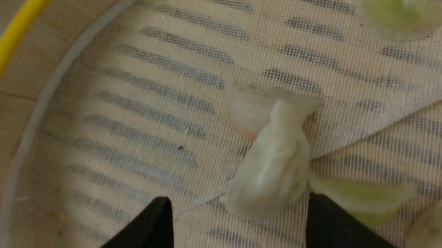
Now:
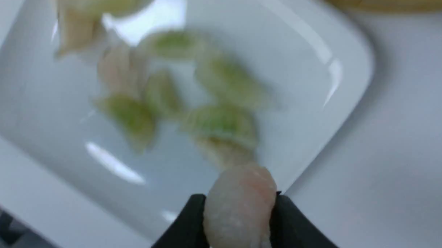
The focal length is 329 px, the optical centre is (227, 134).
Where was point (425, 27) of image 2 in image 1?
out of view
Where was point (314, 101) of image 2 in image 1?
out of view
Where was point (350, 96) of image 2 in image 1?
out of view
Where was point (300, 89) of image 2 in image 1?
out of view
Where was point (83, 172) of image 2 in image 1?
out of view
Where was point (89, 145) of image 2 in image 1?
out of view
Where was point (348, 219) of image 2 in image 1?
out of view
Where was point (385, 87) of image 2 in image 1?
out of view
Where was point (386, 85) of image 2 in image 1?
out of view
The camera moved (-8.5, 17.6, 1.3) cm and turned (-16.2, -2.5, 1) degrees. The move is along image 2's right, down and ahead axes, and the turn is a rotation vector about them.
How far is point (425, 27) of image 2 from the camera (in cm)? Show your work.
Same point in image 1: out of view, so can't triangulate
Depth ≈ 21.1 cm
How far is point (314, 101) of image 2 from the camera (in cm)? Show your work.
Same point in image 1: out of view, so can't triangulate
Depth ≈ 22.4 cm
